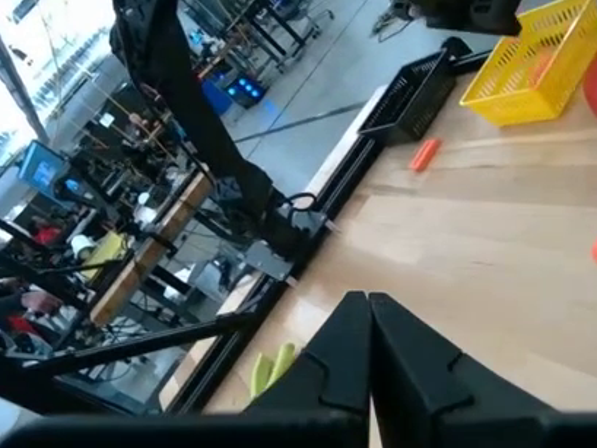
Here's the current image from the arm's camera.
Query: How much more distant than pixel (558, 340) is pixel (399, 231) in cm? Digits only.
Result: 26.0
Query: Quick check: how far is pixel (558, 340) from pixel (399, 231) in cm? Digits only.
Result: 28.0
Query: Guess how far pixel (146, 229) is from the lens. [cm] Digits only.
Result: 200.3
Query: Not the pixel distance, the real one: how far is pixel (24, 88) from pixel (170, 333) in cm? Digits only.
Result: 487.2
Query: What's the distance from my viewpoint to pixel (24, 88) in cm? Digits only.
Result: 466.3
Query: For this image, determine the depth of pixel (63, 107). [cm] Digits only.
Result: 486.6
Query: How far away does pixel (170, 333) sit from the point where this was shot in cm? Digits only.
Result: 68.6
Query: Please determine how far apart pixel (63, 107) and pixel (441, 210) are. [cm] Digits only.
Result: 511.0
